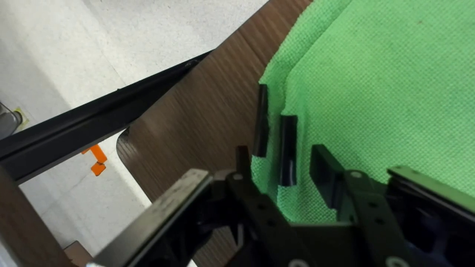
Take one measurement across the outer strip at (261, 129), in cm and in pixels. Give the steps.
True size ≈ 4.8 cm
Edges: (259, 156), (266, 84)
Size in the image = √((266 − 259)² + (156 − 84)²) = 72 px
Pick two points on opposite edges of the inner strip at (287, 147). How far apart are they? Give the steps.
True size ≈ 4.6 cm
Edges: (287, 186), (288, 115)
Size in the image = √((288 − 287)² + (186 − 115)²) = 71 px
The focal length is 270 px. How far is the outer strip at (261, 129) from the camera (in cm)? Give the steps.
Depth = focal length × true size / size in the image = 270 × 4.8 / 72 = 18.0 cm
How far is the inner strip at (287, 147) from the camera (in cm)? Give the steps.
Depth = focal length × true size / size in the image = 270 × 4.6 / 71 = 17.5 cm
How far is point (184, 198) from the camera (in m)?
0.106
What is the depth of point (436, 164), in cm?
16.0
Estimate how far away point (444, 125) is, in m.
0.156
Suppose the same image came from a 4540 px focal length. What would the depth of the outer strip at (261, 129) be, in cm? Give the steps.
Depth = focal length × true size / size in the image = 4540 × 4.8 / 72 = 302.7 cm
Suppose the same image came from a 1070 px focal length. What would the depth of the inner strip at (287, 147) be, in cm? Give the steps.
Depth = focal length × true size / size in the image = 1070 × 4.6 / 71 = 69.3 cm
